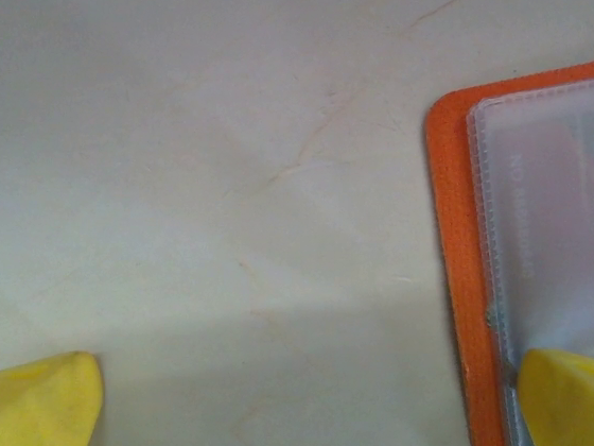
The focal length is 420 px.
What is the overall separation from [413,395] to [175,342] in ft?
0.188

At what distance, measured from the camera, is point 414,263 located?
0.096 meters

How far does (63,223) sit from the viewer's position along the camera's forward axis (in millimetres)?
92

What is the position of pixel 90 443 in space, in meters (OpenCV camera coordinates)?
(-0.048, 0.051, 0.098)

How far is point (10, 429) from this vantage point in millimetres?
69

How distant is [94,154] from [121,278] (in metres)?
0.028

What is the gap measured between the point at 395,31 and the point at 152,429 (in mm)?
106

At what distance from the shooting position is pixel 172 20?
8.8 cm

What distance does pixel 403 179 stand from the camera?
94 millimetres

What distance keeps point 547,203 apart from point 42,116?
4.50 inches

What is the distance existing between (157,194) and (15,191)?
0.101 ft

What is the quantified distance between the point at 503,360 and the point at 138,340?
0.085m

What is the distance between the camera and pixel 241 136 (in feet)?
0.299

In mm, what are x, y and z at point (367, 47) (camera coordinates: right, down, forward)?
(15, -38, 90)

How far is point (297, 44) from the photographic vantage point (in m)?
0.089

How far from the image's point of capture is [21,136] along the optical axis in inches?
3.51

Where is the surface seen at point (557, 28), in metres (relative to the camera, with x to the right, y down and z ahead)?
(0.058, -0.044, 0.091)

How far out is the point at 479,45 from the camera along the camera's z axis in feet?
0.298
